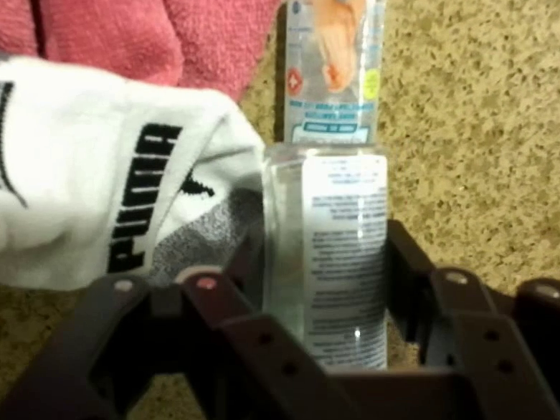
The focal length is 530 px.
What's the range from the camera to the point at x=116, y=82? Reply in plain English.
Looks like 144 millimeters.

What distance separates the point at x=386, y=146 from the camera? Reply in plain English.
I'd estimate 232 millimeters.

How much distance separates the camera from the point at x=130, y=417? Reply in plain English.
Depth: 250 millimeters.

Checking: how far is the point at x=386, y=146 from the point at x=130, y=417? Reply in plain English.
roughly 175 millimeters

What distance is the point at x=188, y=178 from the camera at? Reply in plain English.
About 210 millimeters from the camera.

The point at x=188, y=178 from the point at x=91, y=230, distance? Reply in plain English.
approx 63 millimeters

